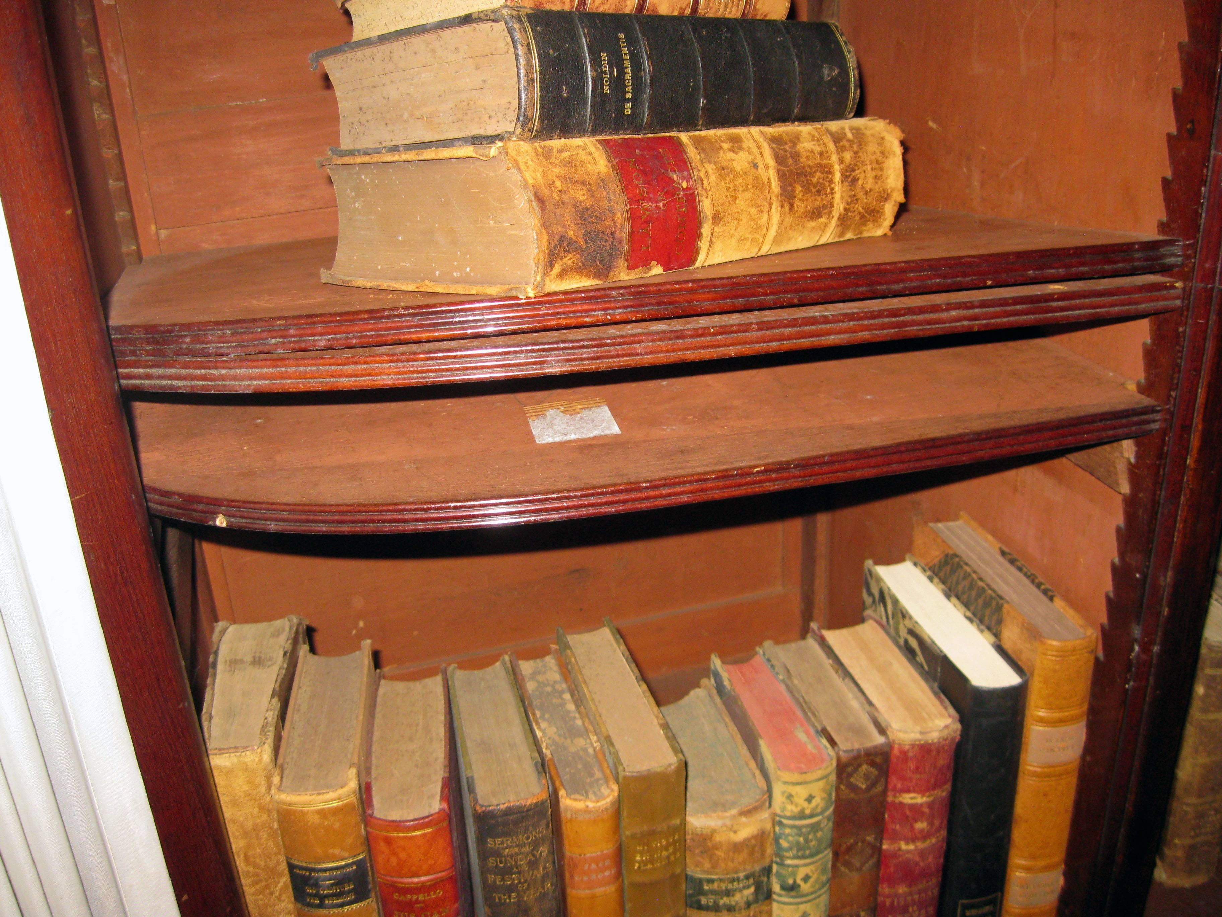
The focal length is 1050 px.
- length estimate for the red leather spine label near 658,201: 0.08 metres
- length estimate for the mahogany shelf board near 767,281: 0.59 metres
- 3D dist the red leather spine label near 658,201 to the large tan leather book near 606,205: 0.03 metres
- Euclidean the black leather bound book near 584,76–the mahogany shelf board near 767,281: 0.15 metres
